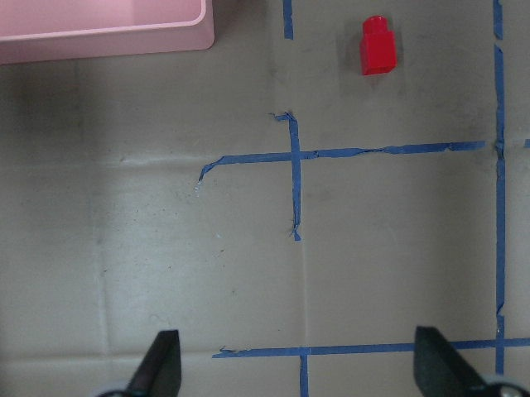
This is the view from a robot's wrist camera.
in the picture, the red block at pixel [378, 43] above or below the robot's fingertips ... above
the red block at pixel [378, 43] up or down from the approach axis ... up
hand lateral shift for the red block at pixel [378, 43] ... right 4.2 inches
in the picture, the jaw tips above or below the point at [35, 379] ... above
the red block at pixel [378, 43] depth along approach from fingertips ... 10.9 inches
